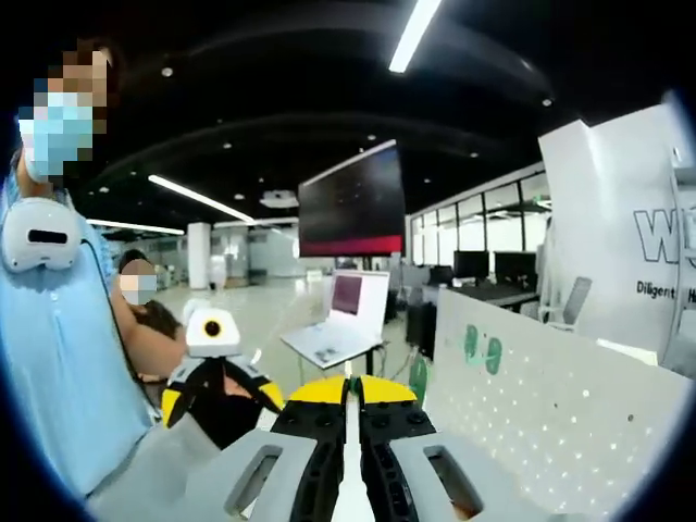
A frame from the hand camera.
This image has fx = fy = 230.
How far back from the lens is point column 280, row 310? 173.8 in or so.
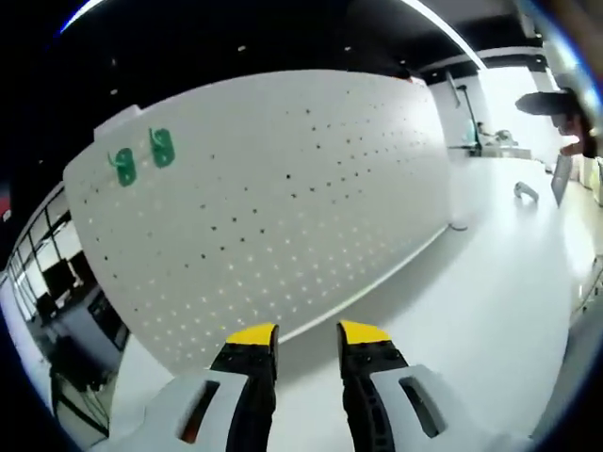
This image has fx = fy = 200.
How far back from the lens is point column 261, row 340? 3.4 in or so.
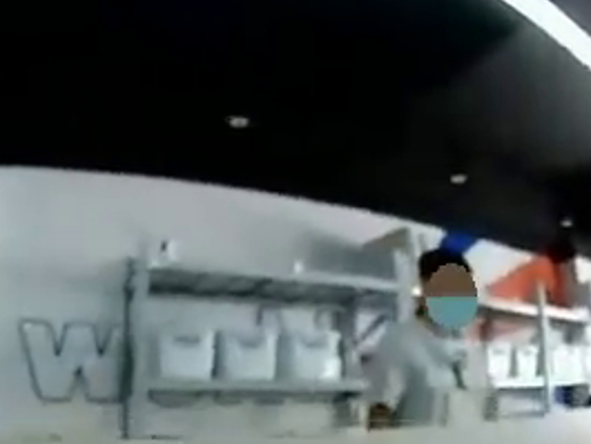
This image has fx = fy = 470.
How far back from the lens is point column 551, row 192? 136.6 in or so.
